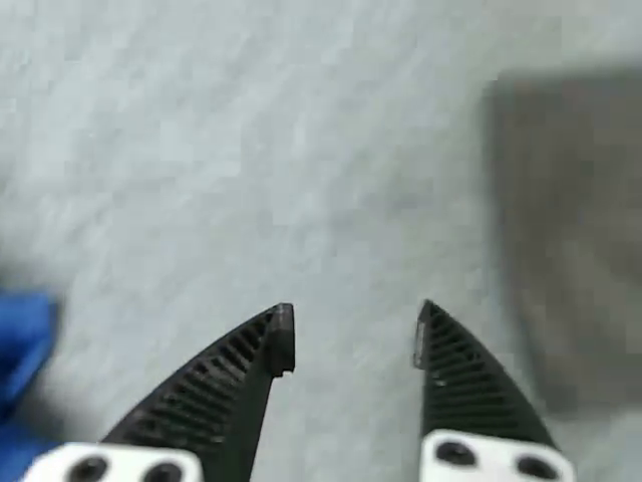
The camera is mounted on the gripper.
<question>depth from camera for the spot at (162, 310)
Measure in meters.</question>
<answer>0.22 meters</answer>
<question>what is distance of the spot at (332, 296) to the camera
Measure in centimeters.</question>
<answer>22 centimeters</answer>
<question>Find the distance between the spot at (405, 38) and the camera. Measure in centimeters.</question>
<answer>23 centimeters</answer>
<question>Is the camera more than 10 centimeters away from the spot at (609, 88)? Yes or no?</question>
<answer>Yes</answer>
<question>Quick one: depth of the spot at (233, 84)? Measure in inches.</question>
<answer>9 inches</answer>
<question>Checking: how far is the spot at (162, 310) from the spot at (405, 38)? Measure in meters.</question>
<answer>0.18 meters</answer>
